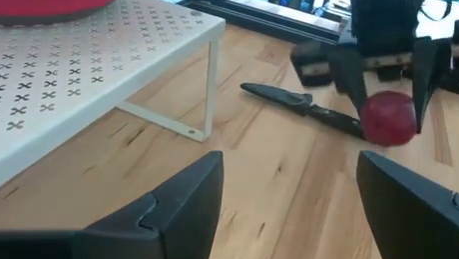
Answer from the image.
Planning a pinch grasp: is the red fruit at pixel [387, 112] narrower than the 2cm finger gap? (yes/no)
No.
How far from the camera would you say the slim black knife at pixel [294, 101] is? In centimeters, please.
The distance from the camera to the slim black knife at pixel [294, 101] is 42.6cm.
What's the distance to the red fruit at pixel [387, 112] from the camera position? In centimeters, please.
Measured from the camera, the red fruit at pixel [387, 112] is 25.3cm away.
